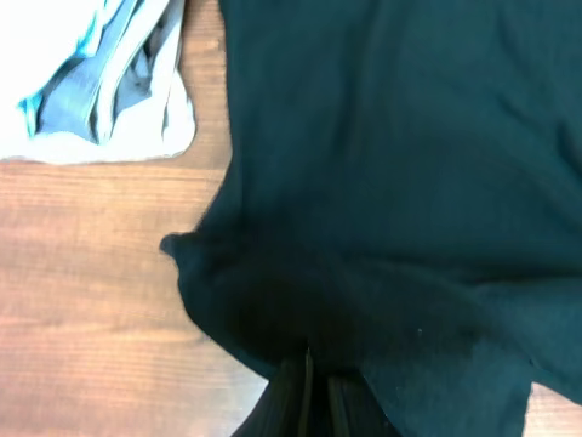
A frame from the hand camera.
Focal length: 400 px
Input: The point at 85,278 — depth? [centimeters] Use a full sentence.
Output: Along the camera's viewing axis, the point at 85,278 is 41.5 cm out.
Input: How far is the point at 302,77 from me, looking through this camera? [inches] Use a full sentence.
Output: From where the picture was taken, the point at 302,77 is about 14.0 in away.
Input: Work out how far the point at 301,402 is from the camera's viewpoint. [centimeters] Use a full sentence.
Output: Along the camera's viewing axis, the point at 301,402 is 6.5 cm out.
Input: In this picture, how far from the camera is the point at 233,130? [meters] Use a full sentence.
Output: The point at 233,130 sits 0.368 m from the camera.
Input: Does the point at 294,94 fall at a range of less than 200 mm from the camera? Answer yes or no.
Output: No.
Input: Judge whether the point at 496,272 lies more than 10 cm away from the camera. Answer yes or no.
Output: Yes.
